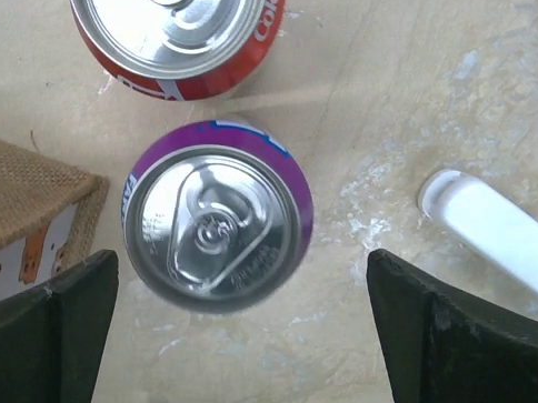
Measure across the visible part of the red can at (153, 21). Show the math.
Physical size ≈ 5.8 cm
Endpoints: (76, 21), (281, 21)
Apparent size = 281 − 76 = 205 px
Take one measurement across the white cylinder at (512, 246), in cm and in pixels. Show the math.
Physical size ≈ 2.9 cm
Endpoints: (498, 267), (532, 218)
Apparent size = √((532 − 498)² + (267 − 218)²) = 60 px
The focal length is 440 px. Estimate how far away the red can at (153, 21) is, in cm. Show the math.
Distance from the camera = focal length × physical size / apparent size = 440 × 5.8 / 205 = 12.4 cm
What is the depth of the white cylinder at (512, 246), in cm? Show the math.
Distance from the camera = focal length × physical size / apparent size = 440 × 2.9 / 60 = 21.3 cm
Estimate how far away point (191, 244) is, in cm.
13.5
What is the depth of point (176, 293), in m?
0.140
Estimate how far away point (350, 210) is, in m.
0.248
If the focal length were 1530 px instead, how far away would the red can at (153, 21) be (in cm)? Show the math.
Distance from the camera = focal length × physical size / apparent size = 1530 × 5.8 / 205 = 43.3 cm
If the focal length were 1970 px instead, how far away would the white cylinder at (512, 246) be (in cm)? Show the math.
Distance from the camera = focal length × physical size / apparent size = 1970 × 2.9 / 60 = 95.2 cm
